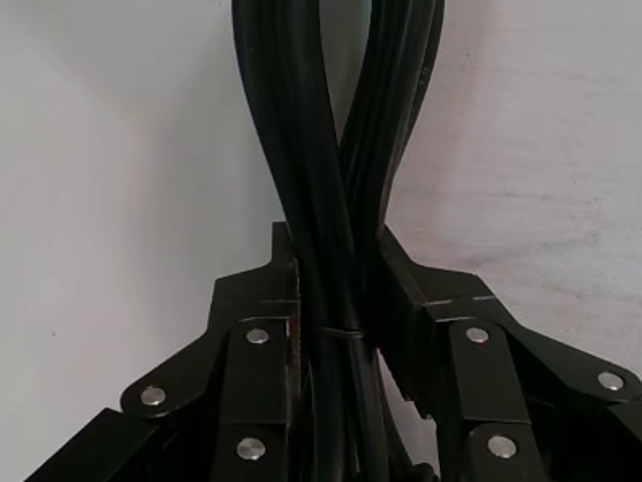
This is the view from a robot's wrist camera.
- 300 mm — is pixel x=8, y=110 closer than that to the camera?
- Yep.
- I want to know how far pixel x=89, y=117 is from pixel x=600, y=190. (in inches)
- Approx. 5.1 in.
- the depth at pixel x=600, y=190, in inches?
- Approx. 6.1 in.
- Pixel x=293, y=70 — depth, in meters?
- Approx. 0.134 m.
